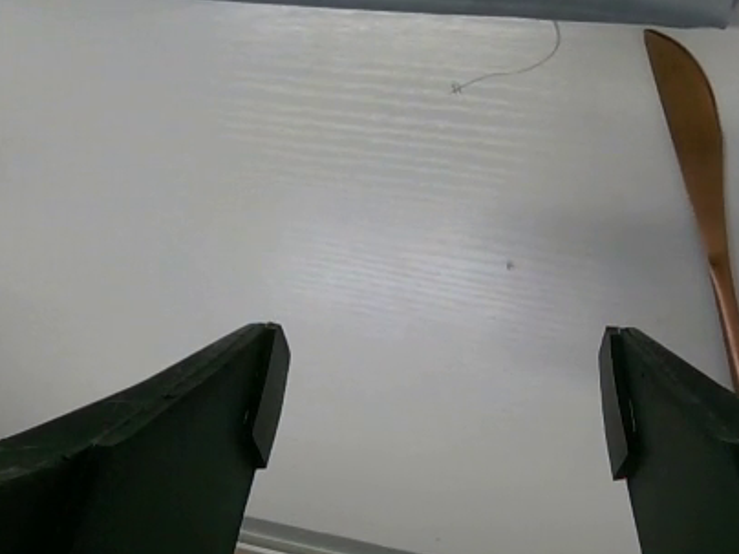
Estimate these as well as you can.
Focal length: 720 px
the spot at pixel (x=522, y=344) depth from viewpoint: 255 mm
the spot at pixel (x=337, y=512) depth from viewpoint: 318 mm
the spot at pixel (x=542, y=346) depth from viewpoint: 252 mm
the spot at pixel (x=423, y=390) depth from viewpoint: 278 mm
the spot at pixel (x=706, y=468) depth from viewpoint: 86 mm
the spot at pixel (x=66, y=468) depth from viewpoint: 82 mm
